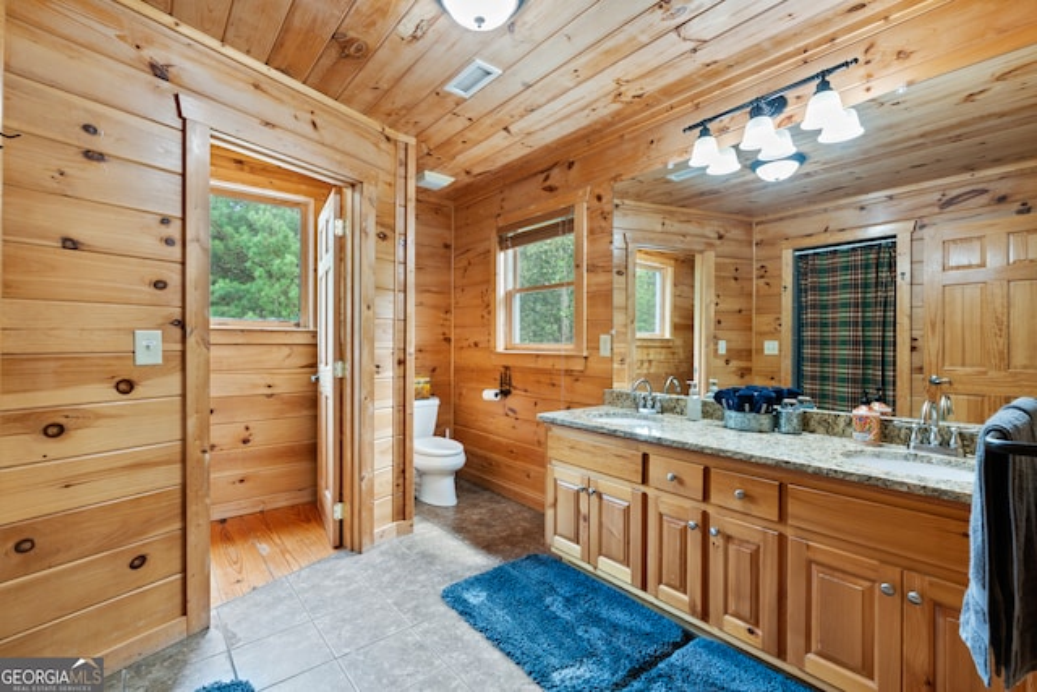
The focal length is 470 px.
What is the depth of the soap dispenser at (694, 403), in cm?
234.2
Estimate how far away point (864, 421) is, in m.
1.78
